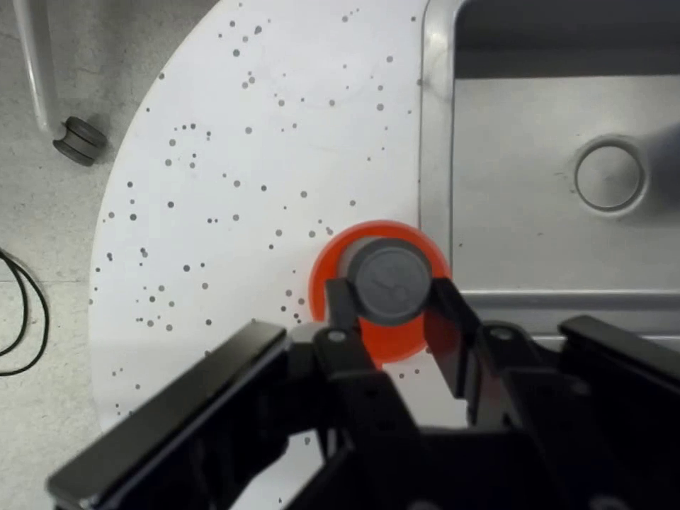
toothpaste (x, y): not in frame
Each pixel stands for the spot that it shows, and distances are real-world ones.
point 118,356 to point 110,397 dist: 2 centimetres
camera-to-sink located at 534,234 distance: 32 centimetres
